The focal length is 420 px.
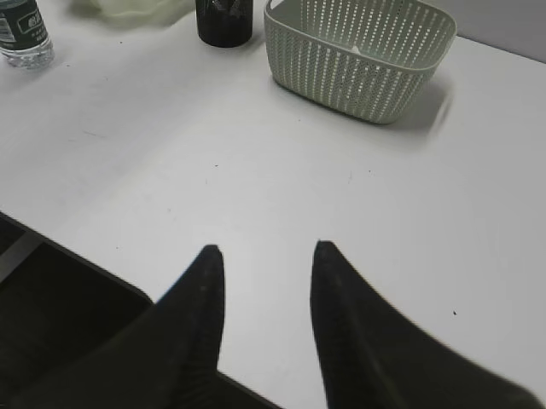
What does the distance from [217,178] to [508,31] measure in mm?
483

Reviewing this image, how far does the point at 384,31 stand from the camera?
1.816 ft

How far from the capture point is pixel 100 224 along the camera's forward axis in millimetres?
389

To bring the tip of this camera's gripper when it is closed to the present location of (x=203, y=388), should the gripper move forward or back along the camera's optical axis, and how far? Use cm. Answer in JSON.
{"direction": "back", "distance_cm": 3.6}

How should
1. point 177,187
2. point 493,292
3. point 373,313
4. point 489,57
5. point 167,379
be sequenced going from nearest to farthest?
point 167,379
point 373,313
point 493,292
point 177,187
point 489,57

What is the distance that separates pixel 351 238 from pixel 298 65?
0.210 metres

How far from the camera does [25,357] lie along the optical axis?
0.975 meters

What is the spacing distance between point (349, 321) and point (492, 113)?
530 mm

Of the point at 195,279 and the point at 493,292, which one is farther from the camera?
the point at 493,292

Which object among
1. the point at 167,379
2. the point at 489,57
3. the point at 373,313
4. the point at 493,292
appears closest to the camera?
the point at 167,379

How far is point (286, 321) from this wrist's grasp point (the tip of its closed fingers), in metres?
0.237

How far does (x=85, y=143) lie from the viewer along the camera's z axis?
0.448 meters

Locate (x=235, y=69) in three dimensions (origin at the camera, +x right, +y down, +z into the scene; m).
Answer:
(-0.051, -0.156, 0.546)

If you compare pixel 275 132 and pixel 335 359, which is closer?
pixel 335 359

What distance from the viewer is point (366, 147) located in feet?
1.556

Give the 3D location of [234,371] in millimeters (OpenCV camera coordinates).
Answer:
(-31, 138, 318)

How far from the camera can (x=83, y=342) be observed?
1005 millimetres

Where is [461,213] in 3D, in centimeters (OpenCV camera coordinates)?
(18.7, 2.5, 42.4)

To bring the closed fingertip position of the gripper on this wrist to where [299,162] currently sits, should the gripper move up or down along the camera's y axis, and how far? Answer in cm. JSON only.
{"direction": "up", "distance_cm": 5.4}

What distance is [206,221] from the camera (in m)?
0.396

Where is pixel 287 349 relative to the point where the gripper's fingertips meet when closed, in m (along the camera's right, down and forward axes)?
(0.011, 0.101, 0.209)

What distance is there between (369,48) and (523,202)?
279 mm

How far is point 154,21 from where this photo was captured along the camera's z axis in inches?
23.55

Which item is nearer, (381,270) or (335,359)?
(335,359)

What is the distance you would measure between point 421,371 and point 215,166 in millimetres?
391

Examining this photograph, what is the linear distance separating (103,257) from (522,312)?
365 millimetres

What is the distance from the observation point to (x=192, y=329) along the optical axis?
3.01 inches
